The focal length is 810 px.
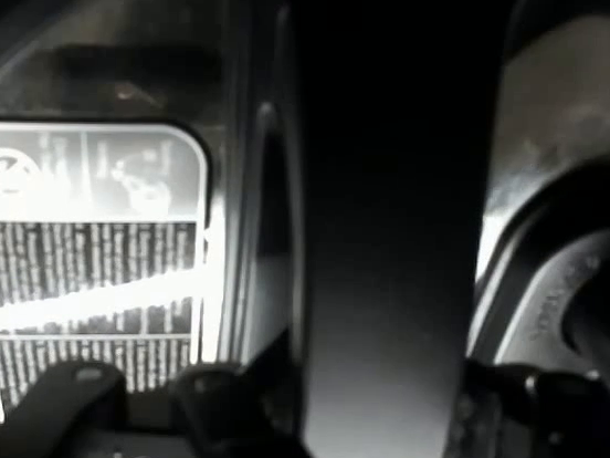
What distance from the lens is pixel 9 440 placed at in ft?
0.337

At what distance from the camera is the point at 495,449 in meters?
0.108

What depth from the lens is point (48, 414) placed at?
10.9 centimetres

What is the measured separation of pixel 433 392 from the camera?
0.131 meters

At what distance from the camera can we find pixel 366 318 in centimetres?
12.9

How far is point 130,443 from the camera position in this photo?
10.6cm

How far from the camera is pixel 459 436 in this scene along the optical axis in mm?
124

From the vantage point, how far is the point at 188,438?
0.364 feet
